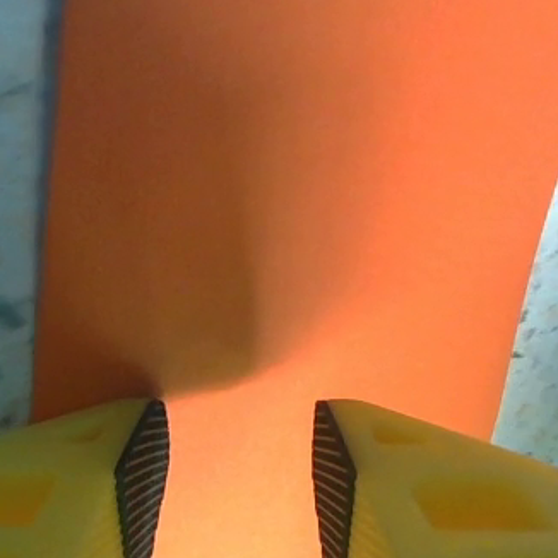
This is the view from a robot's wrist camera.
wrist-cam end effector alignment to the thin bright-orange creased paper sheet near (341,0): 13 mm to the right and 56 mm up
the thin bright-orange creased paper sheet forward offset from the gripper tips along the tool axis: 17 mm
